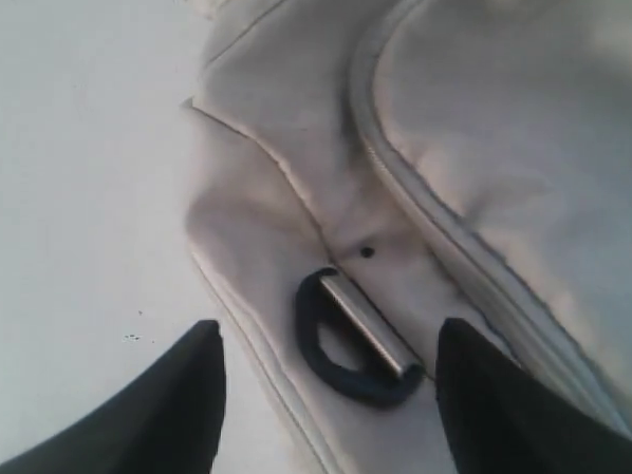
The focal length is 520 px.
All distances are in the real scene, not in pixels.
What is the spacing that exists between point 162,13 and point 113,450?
317mm

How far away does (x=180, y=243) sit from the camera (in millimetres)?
327

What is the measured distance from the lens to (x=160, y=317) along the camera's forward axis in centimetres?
33.0

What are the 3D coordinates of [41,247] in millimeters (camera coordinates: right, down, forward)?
(-177, 7, 342)

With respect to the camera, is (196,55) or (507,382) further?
(196,55)

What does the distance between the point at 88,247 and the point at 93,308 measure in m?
0.039

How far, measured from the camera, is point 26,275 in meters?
0.343

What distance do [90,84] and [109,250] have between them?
0.107m

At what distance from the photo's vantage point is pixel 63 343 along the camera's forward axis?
13.38 inches

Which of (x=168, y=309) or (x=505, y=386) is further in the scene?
(x=168, y=309)

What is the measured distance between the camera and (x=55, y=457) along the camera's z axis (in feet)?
0.227

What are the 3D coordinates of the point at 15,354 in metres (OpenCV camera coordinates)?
(-0.194, 0.075, 0.345)

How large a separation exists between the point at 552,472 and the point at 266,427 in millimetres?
269

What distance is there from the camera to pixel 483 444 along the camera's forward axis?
0.319 feet

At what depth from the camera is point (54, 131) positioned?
1.115 ft

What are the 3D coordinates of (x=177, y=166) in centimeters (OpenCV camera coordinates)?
(-8.7, -4.5, 32.7)

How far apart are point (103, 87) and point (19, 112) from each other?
2.35 inches

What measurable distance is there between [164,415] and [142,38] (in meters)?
0.301

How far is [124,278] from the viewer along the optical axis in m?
0.333

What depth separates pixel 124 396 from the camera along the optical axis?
0.086m
